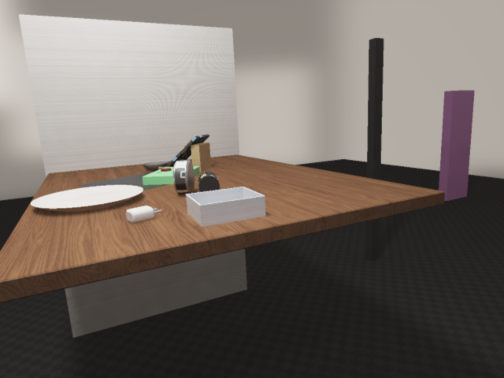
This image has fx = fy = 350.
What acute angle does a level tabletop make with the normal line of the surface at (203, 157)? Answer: About 0 deg.
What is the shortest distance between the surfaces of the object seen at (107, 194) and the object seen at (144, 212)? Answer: About 10.6 centimetres.
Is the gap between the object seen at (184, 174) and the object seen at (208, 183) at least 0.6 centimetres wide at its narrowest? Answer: Yes.
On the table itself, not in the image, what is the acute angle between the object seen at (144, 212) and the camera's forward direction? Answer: About 49 deg.
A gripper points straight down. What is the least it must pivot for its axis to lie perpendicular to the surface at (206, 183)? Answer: About 89 deg.
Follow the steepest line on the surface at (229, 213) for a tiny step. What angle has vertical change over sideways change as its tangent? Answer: About 90 deg.
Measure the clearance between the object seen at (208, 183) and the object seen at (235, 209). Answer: About 11.4 centimetres.
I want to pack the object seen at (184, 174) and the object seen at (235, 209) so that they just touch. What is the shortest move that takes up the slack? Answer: About 14.0 centimetres.
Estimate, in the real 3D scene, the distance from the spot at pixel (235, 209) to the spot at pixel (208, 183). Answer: About 22.6 centimetres.
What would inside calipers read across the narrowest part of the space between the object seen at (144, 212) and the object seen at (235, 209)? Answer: About 4.8 centimetres.
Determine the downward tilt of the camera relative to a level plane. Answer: About 11 deg.
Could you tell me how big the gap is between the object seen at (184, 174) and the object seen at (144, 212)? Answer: About 14.4 centimetres.
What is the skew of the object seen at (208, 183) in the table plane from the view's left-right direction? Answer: About 81 deg.
